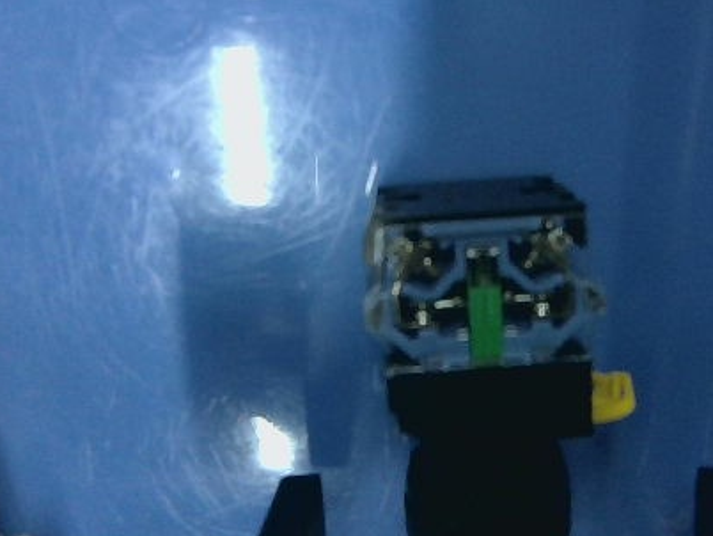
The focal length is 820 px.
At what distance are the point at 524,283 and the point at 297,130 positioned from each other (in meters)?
0.049

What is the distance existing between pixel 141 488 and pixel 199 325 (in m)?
0.037

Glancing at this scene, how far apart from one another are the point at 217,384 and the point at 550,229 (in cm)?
7.3

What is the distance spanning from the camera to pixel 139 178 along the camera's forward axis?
149 millimetres

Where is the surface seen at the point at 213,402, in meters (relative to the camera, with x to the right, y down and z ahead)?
(-0.027, 0.025, 0.163)

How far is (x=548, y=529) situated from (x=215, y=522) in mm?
69

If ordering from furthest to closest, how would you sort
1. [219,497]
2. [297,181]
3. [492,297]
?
[219,497] > [297,181] > [492,297]

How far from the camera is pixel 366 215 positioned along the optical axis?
0.494 ft

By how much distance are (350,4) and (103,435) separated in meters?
0.094

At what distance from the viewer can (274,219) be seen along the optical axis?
15.1cm

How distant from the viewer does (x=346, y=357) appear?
0.160 metres

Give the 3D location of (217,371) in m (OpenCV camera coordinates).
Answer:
(-0.026, 0.020, 0.161)

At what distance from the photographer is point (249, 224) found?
0.497 ft

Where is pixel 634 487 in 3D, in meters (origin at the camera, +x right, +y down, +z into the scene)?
(0.056, 0.045, 0.166)

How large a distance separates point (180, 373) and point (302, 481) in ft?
0.103

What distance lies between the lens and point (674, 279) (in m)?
0.151

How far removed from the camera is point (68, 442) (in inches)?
6.56

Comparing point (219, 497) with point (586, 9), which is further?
point (219, 497)

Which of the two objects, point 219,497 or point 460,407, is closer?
point 460,407

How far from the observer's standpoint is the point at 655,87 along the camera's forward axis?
0.458 ft

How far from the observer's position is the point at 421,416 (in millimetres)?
133

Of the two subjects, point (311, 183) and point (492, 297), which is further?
point (311, 183)

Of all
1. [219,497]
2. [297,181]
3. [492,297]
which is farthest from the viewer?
[219,497]
